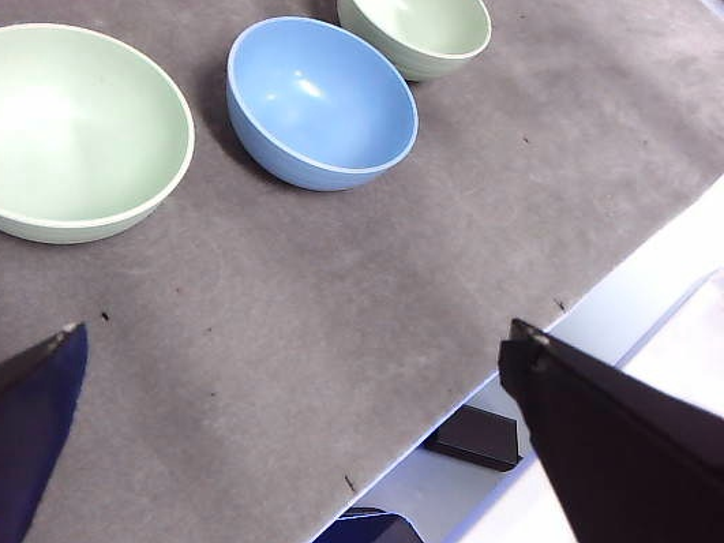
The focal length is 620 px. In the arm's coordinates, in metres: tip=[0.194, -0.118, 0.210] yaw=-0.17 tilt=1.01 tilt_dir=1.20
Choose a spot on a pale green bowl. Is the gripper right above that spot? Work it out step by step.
Pale green bowl: pixel (56, 131)
Where the gripper would land: (161, 520)
Gap right in the picture: about -0.093 m
Gap up in the picture: about 0.211 m
Picture right, in the arm's axes = (cos(yaw), sin(yaw)) = (cos(-0.17), sin(-0.17)) = (0.986, -0.169)
Picture up, in the arm's axes = (-sin(yaw), cos(yaw)) = (0.169, 0.986)
Move = gap right * picture right + gap up * picture up = -0.093 * (0.986, -0.169) + 0.211 * (0.169, 0.986) = (-0.056, 0.224) m
Goal = tip + move = (0.194, -0.118) + (-0.056, 0.224) = (0.138, 0.106) m
Length of the move = sqrt((-0.056)^2 + 0.224^2) = 0.231 m
Lined up (within 0.02 m)? 0.231 >= 0.02, so no
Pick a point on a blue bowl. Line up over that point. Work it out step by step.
Blue bowl: pixel (322, 108)
Where the gripper would land: (161, 520)
Gap right in the picture: about 0.084 m
Gap up in the picture: about 0.289 m
Picture right, in the arm's axes = (cos(yaw), sin(yaw)) = (cos(-0.17), sin(-0.17)) = (0.986, -0.169)
Picture up, in the arm's axes = (-sin(yaw), cos(yaw)) = (0.169, 0.986)
Move = gap right * picture right + gap up * picture up = 0.084 * (0.986, -0.169) + 0.289 * (0.169, 0.986) = (0.132, 0.271) m
Goal = tip + move = (0.194, -0.118) + (0.132, 0.271) = (0.326, 0.153) m
Length of the move = sqrt(0.132^2 + 0.271^2) = 0.301 m
Lined up before moving (within 0.02 m)? 0.301 >= 0.02, so no
